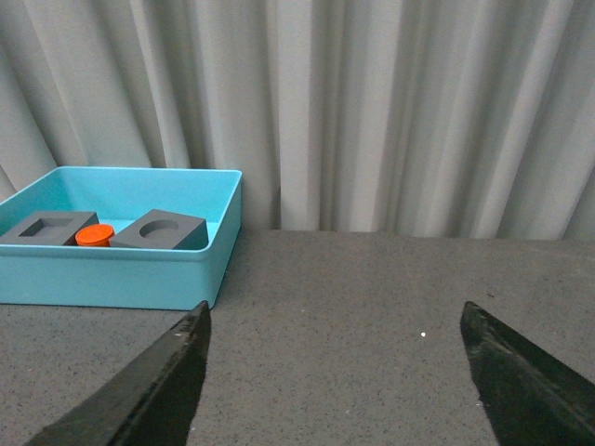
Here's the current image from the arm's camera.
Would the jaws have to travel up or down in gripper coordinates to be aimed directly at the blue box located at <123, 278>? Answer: down
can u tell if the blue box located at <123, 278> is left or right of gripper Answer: left
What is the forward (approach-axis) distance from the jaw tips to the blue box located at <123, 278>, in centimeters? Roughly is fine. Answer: 28
